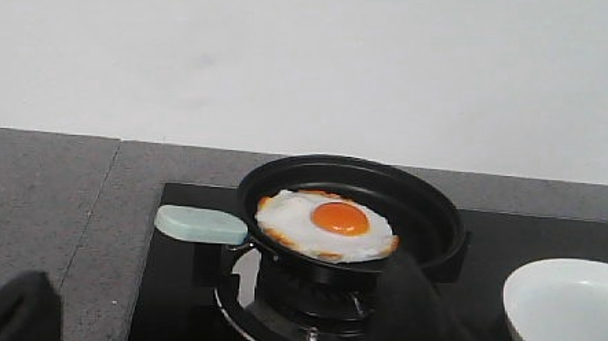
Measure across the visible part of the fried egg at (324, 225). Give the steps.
Actual size ≈ 10.5 cm
Edge pixels: (259, 207), (395, 246)
Size in pixels = sqrt((395 - 259)^2 + (246 - 207)^2) = 141 px
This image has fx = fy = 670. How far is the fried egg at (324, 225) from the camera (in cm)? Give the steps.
Depth = focal length * actual size / size in pixels = 670 * 10.5 / 141 = 49.9 cm
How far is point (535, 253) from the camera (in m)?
0.630
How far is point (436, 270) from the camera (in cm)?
44.8
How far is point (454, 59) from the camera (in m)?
0.728
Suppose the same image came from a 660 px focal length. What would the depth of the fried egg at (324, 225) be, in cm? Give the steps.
Depth = focal length * actual size / size in pixels = 660 * 10.5 / 141 = 49.1 cm
